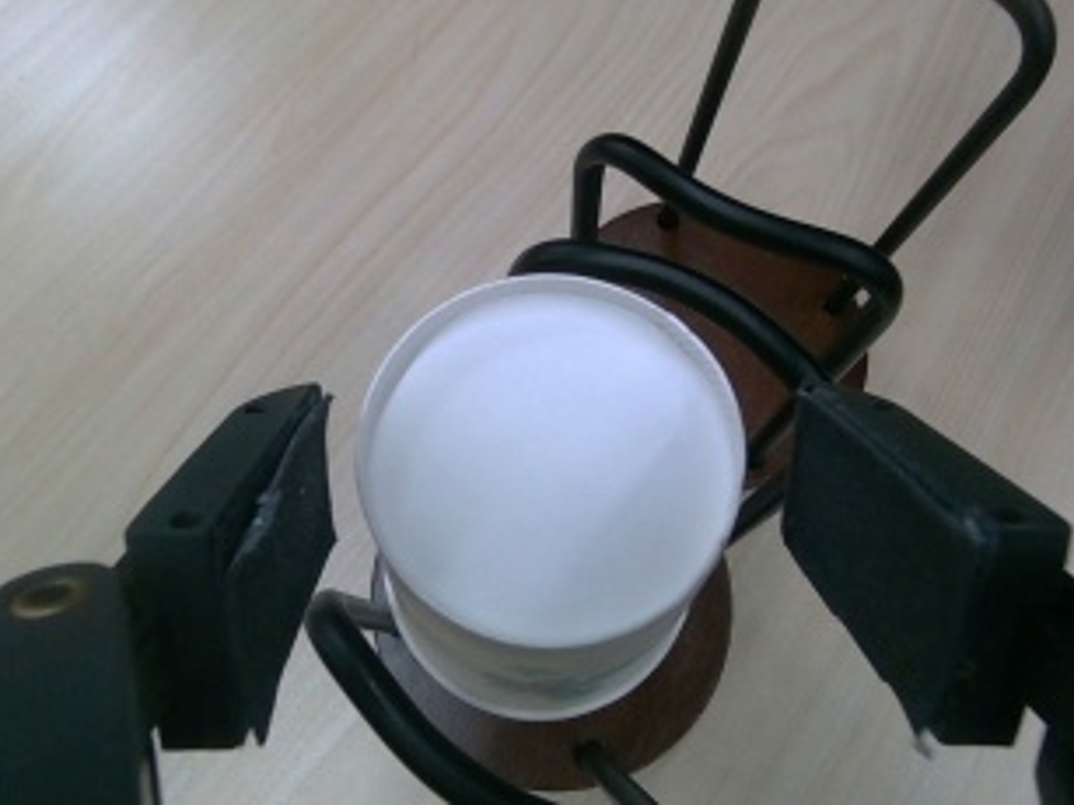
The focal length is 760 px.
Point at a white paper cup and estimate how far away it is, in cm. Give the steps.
Pixel: (550, 439)
Endpoints: (381, 543), (744, 439)
Size in pixels = sqrt((744 - 381)**2 + (543 - 439)**2) = 378 px
Real size ~ 4.4 cm
Depth = focal length * real size / size in pixels = 760 * 4.4 / 378 = 8.8 cm
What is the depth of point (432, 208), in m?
0.291
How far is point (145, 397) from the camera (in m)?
0.266
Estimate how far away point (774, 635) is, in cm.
22.9
